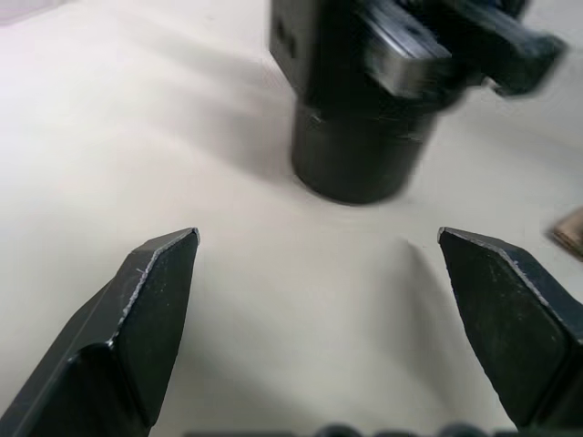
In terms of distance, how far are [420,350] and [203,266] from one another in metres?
0.063

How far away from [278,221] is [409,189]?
0.165 ft

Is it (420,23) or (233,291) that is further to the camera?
(233,291)

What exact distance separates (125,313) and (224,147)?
88 millimetres

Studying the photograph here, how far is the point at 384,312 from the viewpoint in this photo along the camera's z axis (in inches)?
3.85

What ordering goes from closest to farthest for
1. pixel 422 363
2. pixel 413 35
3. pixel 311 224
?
pixel 413 35 < pixel 422 363 < pixel 311 224

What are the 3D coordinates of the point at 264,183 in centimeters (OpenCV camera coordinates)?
(-0.9, -1.2, 12.7)

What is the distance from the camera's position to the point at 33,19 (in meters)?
0.192

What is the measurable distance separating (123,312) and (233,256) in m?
0.047

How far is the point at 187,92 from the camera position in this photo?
0.157 meters

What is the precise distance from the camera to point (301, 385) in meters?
0.084

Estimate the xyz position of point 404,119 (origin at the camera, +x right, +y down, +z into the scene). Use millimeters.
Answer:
(29, -24, 89)

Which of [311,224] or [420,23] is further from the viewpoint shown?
[311,224]

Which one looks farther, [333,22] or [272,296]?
[272,296]

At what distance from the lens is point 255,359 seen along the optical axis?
0.088 m

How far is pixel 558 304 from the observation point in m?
0.060

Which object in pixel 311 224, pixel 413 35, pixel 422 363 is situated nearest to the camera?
pixel 413 35

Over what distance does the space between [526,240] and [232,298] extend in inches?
3.85

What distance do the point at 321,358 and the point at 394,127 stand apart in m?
0.062

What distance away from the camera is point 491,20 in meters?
0.071

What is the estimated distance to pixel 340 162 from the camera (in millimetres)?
110

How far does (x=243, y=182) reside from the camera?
126 millimetres

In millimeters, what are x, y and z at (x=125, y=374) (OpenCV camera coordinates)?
(-27, 26, 59)
